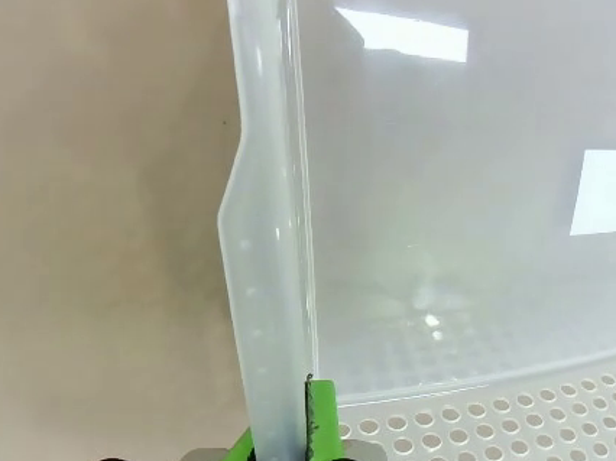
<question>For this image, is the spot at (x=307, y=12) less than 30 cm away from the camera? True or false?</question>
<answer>True</answer>
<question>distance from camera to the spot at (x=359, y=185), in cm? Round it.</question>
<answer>17 cm</answer>
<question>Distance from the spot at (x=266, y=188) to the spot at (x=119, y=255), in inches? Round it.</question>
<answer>4 in</answer>
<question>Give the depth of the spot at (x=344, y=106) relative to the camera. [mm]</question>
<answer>162 mm</answer>
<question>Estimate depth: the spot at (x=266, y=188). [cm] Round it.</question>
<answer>10 cm</answer>
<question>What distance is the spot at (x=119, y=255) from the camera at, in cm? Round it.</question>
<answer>18 cm</answer>
